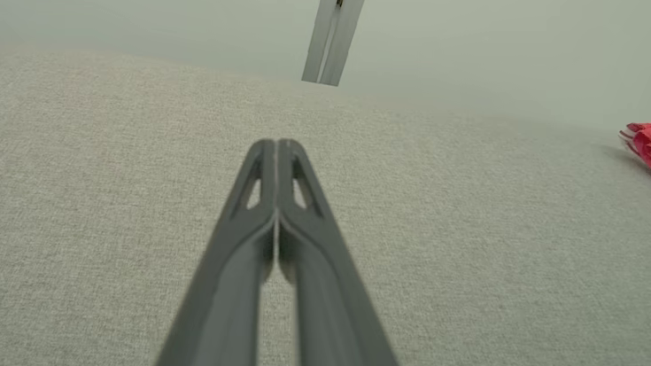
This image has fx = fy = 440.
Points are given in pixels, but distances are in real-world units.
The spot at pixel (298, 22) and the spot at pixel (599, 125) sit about 0.721 m from each other.
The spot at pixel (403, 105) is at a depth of 0.532 m.
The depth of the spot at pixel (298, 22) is 0.790 m.
